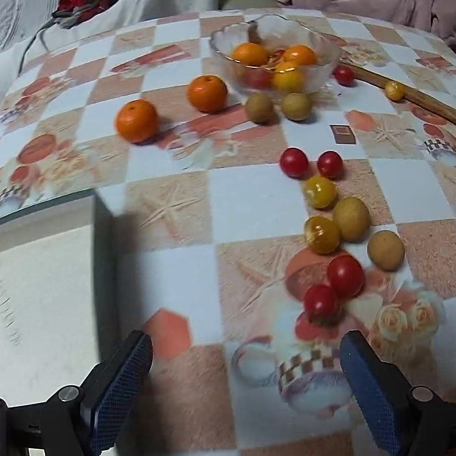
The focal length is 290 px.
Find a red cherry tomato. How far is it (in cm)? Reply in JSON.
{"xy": [294, 163], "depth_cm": 20.1}
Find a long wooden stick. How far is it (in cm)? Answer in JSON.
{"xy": [415, 96], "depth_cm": 25.9}
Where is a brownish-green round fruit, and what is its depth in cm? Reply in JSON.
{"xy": [296, 105], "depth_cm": 22.5}
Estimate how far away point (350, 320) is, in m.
0.170
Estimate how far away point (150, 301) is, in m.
0.175
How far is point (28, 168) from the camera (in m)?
0.228
